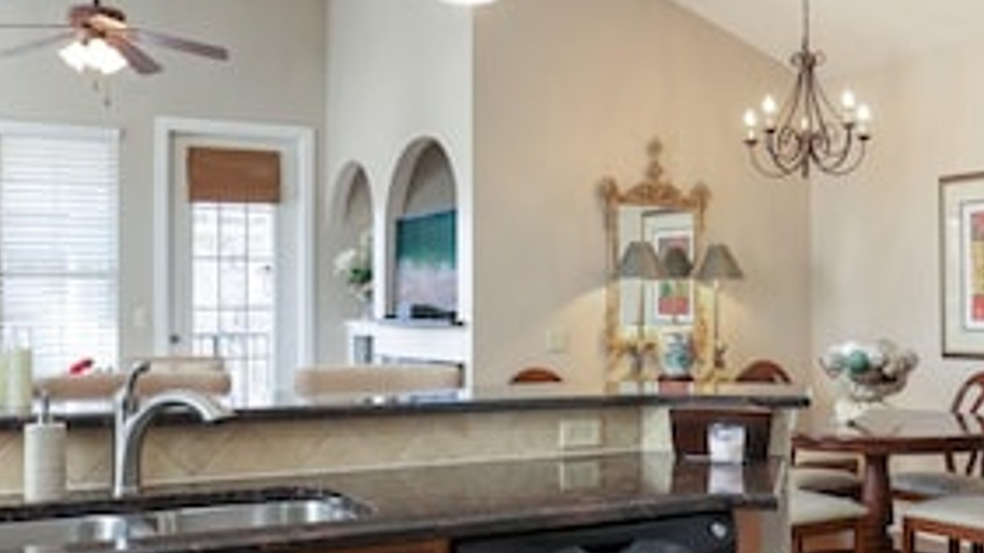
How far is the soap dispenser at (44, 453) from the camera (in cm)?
207.2
